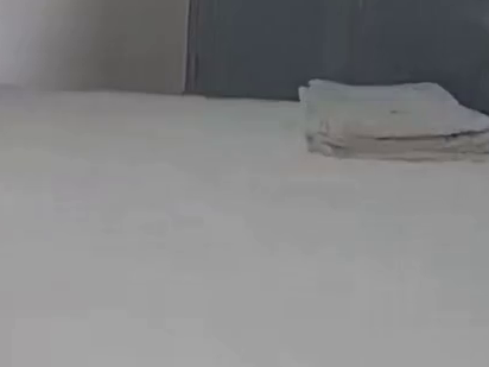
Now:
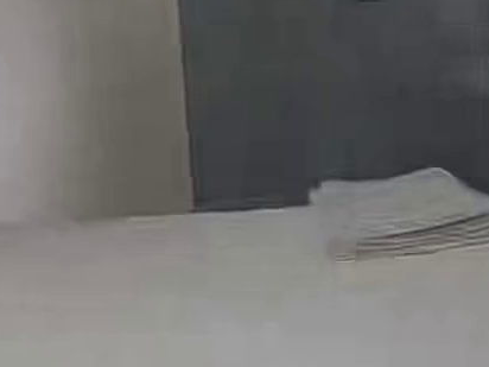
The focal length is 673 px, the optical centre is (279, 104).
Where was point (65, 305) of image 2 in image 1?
[30, 163]
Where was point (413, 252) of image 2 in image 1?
[398, 161]
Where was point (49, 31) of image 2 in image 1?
out of view
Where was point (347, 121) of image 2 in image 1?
[351, 44]
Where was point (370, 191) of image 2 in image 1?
[361, 95]
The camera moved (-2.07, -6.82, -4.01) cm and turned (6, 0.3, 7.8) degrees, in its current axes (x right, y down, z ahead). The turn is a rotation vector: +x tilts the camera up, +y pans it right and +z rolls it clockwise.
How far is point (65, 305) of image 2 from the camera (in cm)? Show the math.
Match in image 1: (30, 163)
Lens distortion: too large to triangulate
Estimated depth ~ 90.4 cm
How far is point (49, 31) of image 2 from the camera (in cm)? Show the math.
Match in image 1: out of view, so can't triangulate
Estimated depth ~ 281.0 cm
